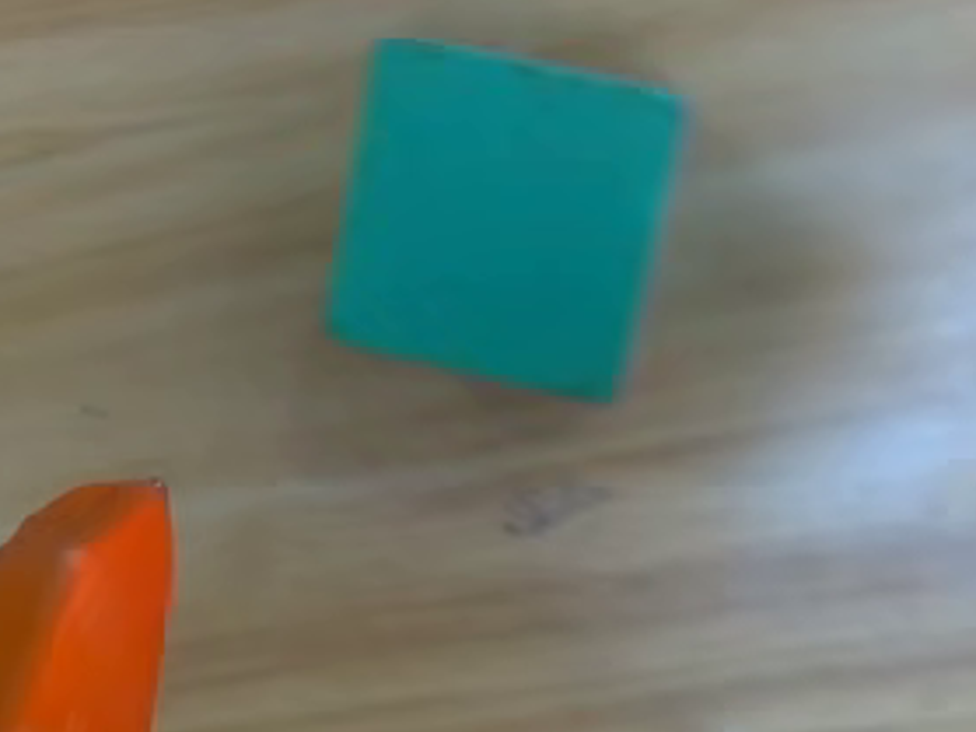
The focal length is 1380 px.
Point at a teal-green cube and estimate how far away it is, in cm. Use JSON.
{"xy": [512, 176], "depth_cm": 17.4}
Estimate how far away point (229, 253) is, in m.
0.223
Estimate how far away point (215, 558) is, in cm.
23.7
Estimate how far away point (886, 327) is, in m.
0.213
